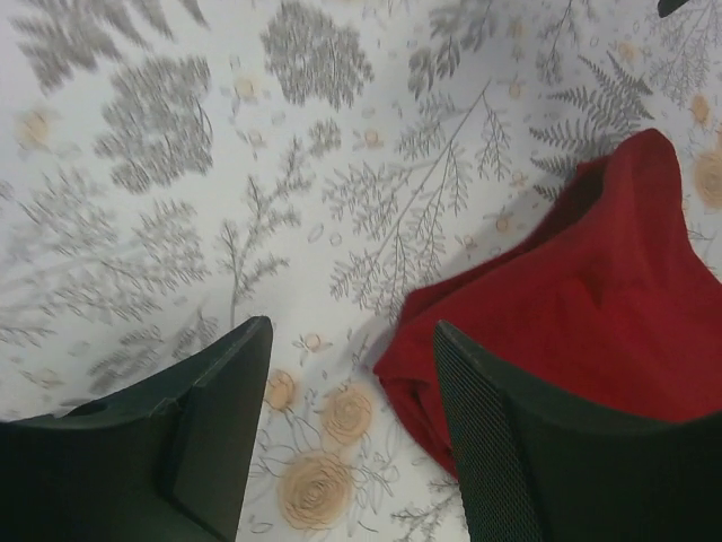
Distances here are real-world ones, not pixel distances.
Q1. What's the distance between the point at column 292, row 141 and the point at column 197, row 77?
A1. ~5.6 cm

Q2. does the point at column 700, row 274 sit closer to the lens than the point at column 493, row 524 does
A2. no

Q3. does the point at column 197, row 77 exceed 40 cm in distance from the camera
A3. no

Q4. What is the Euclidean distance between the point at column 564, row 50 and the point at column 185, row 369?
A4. ~32.0 cm

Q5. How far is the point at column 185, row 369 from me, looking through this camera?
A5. ~9.7 cm

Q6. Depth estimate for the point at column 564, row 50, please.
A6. ~29.6 cm

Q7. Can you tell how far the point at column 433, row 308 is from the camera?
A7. ~22.6 cm

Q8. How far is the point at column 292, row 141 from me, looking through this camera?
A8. ~23.3 cm

